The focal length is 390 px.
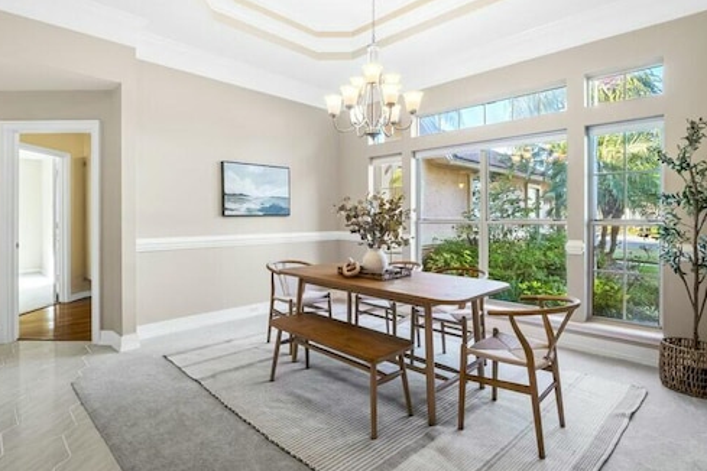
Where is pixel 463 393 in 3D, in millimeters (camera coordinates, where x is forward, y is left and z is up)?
(2320, -632, -904)

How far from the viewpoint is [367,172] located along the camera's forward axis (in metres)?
5.46

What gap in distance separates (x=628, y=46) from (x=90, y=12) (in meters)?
4.63

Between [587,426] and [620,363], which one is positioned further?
[620,363]

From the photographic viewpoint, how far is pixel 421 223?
5.12 m

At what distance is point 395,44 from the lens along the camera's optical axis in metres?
4.10

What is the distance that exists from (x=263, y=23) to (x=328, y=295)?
9.13ft

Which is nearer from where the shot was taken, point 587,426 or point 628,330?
point 587,426

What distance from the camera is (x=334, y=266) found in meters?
3.68

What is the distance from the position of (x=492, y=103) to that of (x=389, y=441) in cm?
356

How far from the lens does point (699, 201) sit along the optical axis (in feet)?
8.98

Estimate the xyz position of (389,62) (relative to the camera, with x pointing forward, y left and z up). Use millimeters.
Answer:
(4571, -432, 2078)

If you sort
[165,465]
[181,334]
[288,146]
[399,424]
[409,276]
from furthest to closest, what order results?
[288,146] > [181,334] > [409,276] > [399,424] > [165,465]

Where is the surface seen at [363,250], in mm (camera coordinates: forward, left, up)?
(5598, -143, -199)

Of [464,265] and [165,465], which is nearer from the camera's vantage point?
[165,465]

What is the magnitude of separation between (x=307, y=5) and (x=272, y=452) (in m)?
3.61

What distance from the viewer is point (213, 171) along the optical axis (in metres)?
4.45

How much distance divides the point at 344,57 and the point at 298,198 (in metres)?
1.92

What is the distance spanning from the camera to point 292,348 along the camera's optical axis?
3.38 meters

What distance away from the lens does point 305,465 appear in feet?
6.67

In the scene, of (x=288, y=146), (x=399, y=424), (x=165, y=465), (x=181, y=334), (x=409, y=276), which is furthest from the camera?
(x=288, y=146)

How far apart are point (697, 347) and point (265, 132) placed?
4.63 m

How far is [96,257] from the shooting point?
12.6 feet
